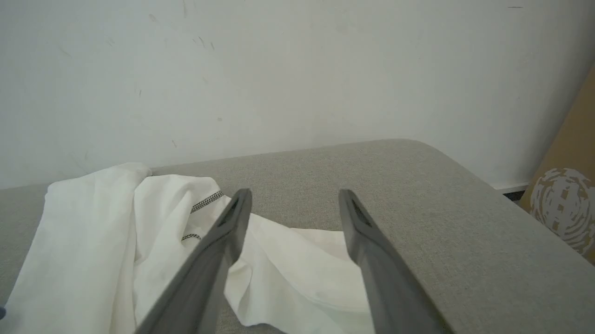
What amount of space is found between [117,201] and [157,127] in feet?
0.933

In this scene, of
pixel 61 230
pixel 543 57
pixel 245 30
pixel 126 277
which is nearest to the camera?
pixel 126 277

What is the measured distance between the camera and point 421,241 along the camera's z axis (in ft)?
0.770

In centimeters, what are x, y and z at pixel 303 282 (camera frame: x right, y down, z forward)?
(0.7, 9.8, 19.2)

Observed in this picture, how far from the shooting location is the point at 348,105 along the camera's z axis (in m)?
0.529

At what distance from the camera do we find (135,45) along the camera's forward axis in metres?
0.437

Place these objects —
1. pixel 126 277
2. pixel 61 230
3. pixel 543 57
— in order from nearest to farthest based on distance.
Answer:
pixel 126 277, pixel 61 230, pixel 543 57

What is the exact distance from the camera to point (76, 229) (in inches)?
10.98

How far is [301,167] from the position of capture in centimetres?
37.8

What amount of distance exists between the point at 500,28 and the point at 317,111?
0.426 meters

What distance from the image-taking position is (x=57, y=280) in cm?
21.8

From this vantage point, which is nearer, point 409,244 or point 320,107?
point 409,244

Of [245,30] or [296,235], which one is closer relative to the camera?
[296,235]

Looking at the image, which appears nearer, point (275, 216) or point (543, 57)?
point (275, 216)

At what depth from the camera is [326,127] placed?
0.555 metres

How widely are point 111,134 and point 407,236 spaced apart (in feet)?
2.090

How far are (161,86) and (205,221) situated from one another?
1.175 ft

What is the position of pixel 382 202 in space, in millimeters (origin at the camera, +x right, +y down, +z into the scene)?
(111, 46, 290)

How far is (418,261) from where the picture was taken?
21.5 cm

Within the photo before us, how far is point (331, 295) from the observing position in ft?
0.595

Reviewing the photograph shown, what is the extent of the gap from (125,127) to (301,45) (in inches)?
17.15

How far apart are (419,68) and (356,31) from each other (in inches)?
6.53

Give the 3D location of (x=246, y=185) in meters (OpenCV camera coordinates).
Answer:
(-0.072, 0.029, 0.342)
